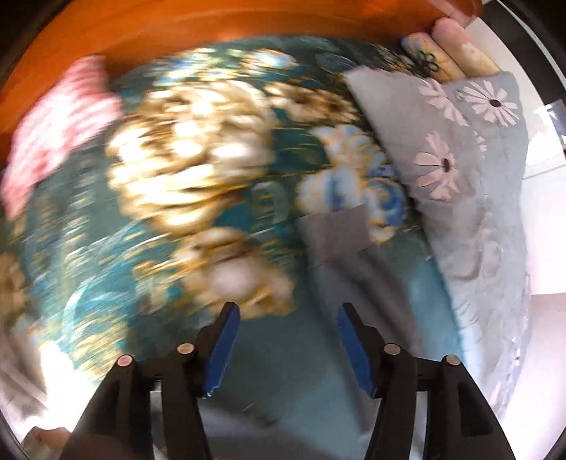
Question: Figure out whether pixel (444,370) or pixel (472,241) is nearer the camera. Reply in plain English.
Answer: That would be pixel (444,370).

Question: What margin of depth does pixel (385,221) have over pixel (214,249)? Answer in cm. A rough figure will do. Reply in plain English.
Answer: I'd say 10 centimetres.

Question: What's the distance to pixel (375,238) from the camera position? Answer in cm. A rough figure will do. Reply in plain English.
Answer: It's roughly 28 centimetres from the lens.

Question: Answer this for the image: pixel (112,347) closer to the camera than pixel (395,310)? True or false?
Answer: true

